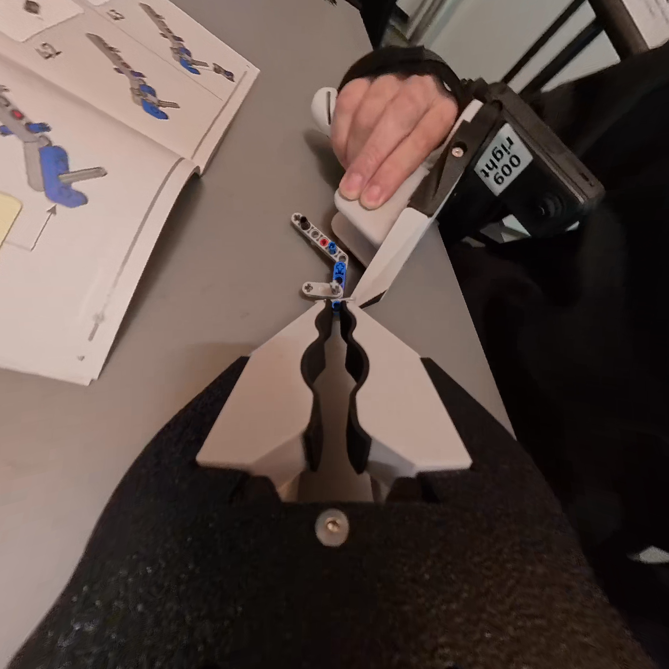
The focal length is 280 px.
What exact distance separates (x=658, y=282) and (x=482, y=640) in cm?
26.8

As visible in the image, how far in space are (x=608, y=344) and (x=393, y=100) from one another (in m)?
0.224

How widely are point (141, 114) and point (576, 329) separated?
320mm

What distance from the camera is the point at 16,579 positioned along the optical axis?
0.083m

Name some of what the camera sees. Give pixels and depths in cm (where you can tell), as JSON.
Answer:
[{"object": "blue pin", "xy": [336, 306]}, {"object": "beam", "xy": [320, 240], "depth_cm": 18.5}]

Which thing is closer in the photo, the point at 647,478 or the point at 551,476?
the point at 647,478

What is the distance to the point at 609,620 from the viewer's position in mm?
43

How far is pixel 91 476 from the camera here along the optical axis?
9.8cm

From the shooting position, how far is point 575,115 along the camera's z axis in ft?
0.859

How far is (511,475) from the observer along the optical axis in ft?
0.204

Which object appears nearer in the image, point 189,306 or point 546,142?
point 189,306

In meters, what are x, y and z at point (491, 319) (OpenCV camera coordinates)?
(0.149, -0.014, 0.266)

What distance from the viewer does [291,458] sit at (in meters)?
0.068

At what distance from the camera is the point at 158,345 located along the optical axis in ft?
0.404

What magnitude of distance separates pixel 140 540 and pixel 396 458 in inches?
2.08

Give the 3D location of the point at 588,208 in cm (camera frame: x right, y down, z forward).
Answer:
(16.2, -8.0, 17.9)

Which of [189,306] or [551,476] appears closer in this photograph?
[189,306]

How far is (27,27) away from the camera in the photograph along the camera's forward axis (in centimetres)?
13.1
